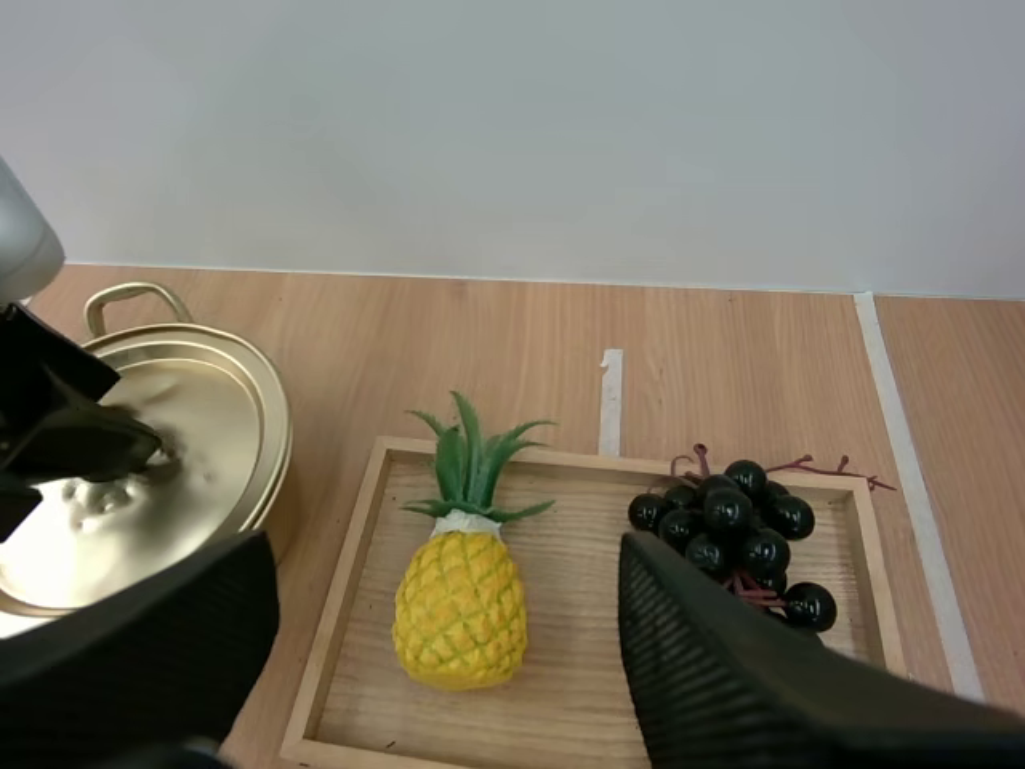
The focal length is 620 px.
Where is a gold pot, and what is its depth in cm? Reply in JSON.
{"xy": [197, 383], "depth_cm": 32.1}
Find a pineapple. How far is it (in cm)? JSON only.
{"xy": [460, 607], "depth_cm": 24.8}
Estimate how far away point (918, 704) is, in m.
0.06
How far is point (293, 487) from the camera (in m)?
0.34
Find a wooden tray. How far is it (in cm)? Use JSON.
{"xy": [564, 713], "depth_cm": 27.5}
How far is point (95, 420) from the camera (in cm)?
25.0
